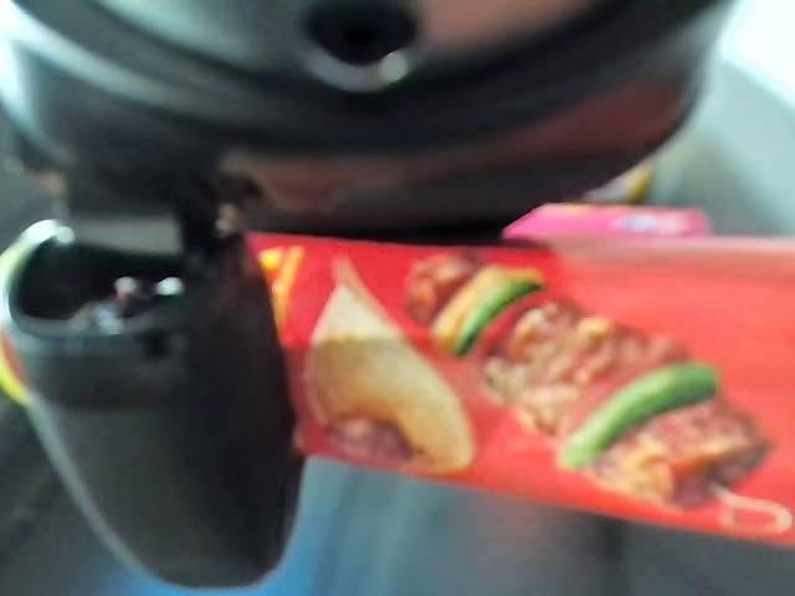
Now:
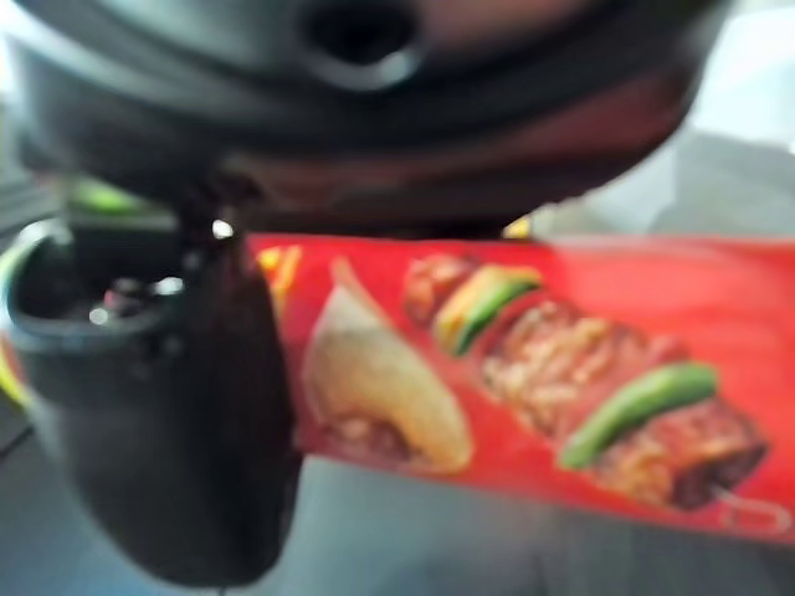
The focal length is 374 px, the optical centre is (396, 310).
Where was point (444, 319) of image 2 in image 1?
moved
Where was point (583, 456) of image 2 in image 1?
moved
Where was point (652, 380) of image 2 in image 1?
moved
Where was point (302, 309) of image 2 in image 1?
moved
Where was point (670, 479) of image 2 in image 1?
moved
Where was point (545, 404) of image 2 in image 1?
moved
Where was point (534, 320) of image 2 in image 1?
moved
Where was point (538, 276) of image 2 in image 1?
moved
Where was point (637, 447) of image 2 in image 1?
moved
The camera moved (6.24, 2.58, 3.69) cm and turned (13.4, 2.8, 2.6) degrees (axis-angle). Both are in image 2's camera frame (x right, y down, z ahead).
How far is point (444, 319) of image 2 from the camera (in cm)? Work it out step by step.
Same point in image 1: it moved, so can't triangulate
Depth ≈ 6.8 cm
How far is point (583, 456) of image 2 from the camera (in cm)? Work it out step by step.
Same point in image 1: it moved, so can't triangulate
Depth ≈ 6.5 cm
